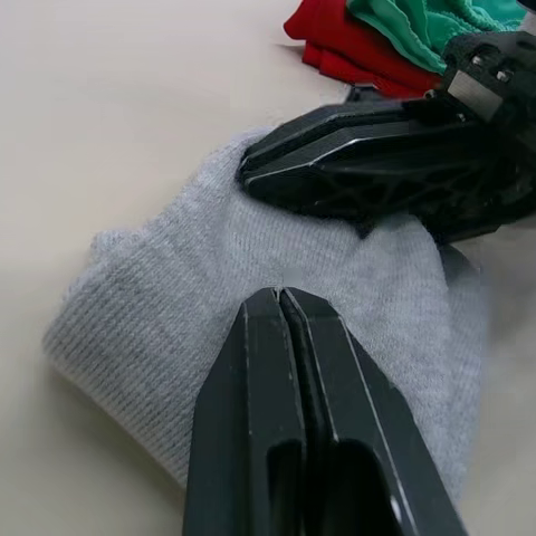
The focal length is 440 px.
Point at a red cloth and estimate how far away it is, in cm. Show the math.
Location: (347, 50)
Opposite edges: (341, 78), (378, 32)
Apparent size = sqrt((378 - 341)^2 + (78 - 32)^2) = 59 px
Physical size ≈ 3.6 cm
Depth = focal length * physical size / apparent size = 440 * 3.6 / 59 = 26.8 cm
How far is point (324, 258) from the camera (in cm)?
12.0
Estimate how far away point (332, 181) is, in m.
0.122
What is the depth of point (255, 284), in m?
0.106
